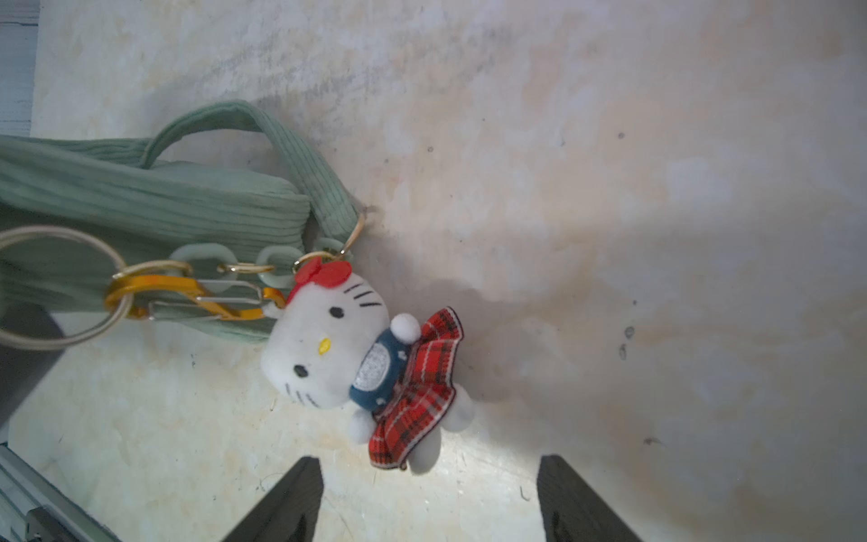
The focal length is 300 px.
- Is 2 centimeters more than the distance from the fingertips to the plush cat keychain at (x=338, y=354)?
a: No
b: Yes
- a
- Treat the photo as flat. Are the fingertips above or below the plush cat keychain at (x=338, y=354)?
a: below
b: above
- a
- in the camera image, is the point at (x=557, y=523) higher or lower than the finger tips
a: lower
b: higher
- a
